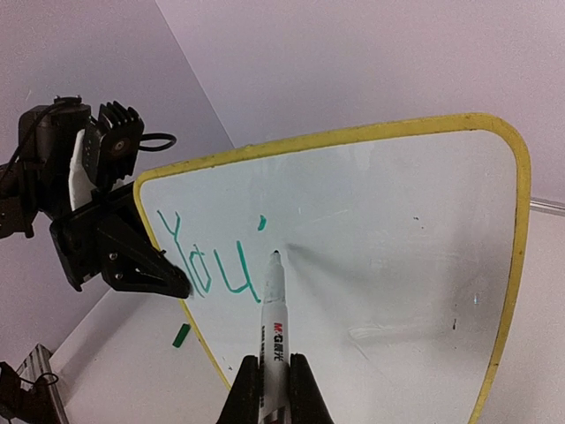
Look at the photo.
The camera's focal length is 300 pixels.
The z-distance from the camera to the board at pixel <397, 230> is 0.12 m.
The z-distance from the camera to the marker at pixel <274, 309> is 0.11 m.
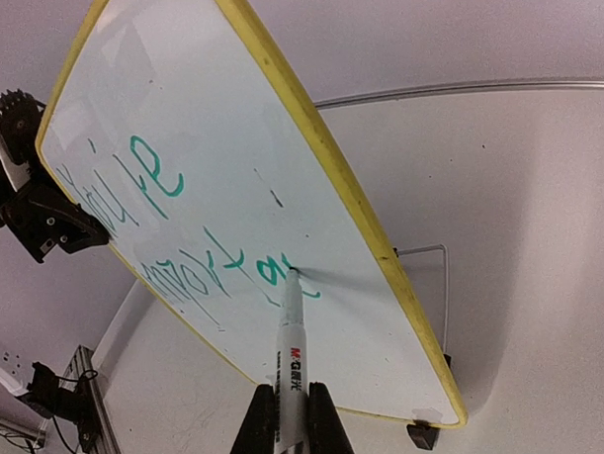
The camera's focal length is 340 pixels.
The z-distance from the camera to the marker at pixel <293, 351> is 0.11 m.
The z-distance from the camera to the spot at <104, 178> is 0.16 m.
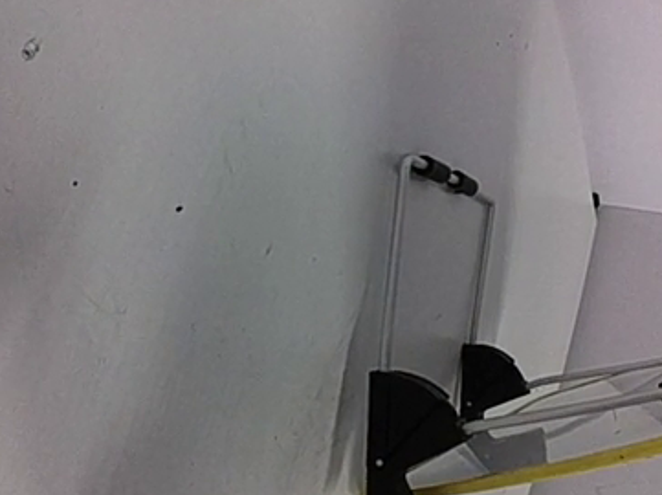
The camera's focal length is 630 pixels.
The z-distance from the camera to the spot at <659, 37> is 0.55 m.
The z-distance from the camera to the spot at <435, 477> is 0.25 m.
